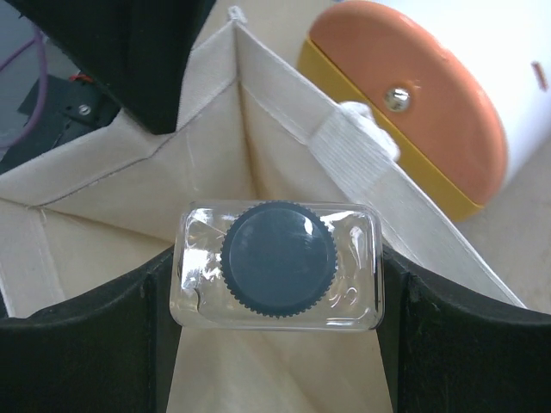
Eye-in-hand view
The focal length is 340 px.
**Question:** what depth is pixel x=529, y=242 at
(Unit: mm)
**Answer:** 472

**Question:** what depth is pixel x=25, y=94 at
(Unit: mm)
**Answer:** 451

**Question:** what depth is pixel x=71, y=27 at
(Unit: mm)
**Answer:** 107

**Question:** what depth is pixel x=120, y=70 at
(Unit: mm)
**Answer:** 127

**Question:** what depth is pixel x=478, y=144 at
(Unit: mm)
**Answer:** 244

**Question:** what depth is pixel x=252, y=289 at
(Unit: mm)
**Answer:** 99

